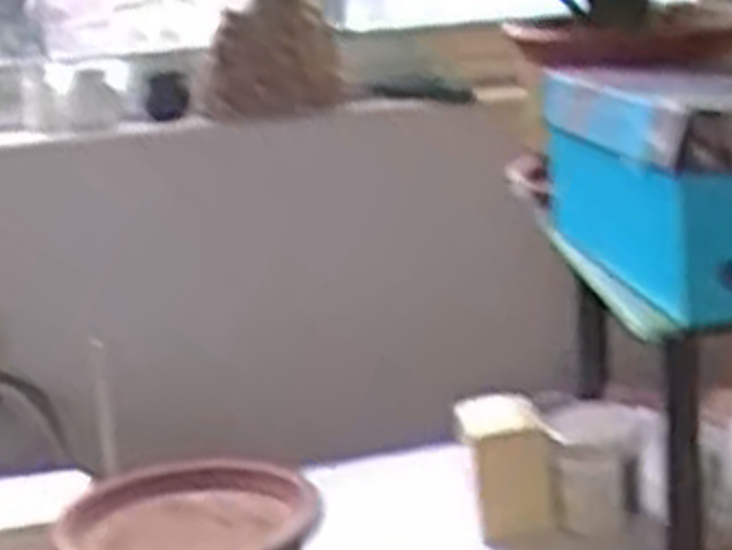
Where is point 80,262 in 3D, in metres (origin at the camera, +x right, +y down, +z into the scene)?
(-0.314, -0.013, 1.656)

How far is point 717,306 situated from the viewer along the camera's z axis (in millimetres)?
1071

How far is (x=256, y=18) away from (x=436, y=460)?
58.1cm

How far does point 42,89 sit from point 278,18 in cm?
27.5

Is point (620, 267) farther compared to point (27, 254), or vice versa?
point (27, 254)

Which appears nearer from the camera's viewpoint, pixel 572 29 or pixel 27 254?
pixel 572 29

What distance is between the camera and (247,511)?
1414 millimetres

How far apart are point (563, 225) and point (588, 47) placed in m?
0.19

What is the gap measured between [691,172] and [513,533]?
1.368ft

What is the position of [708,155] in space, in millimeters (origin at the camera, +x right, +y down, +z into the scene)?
(228, -80, 1018)

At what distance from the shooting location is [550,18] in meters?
1.45

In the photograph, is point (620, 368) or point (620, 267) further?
point (620, 368)

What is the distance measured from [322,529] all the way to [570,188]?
1.215 ft

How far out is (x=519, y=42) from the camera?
151.0cm

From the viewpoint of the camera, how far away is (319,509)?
1367mm

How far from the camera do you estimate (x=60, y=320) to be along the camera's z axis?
1.66m

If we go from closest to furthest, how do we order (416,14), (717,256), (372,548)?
(717,256) < (372,548) < (416,14)

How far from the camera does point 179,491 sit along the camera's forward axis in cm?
145.6

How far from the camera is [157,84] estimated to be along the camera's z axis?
1.72m

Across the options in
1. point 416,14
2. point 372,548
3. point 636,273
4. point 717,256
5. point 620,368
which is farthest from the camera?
point 416,14

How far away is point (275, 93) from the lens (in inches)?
65.28

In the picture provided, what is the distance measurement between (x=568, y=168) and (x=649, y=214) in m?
0.21

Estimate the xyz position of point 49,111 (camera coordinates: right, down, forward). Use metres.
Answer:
(-0.354, -0.183, 1.684)
